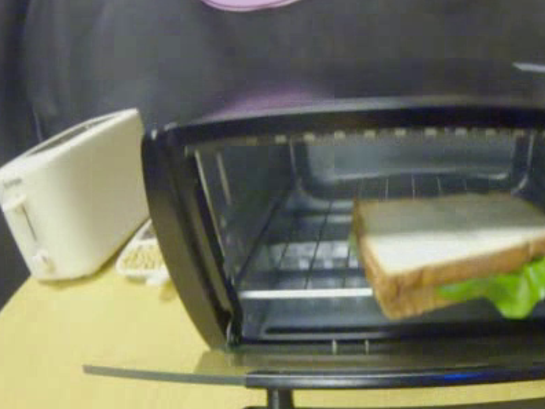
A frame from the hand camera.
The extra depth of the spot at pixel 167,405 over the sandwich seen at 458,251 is 7.1 cm.
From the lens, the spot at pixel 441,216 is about 25.6 cm away.
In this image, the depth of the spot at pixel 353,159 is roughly 43.2 cm.
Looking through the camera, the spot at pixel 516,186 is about 36.1 cm away.
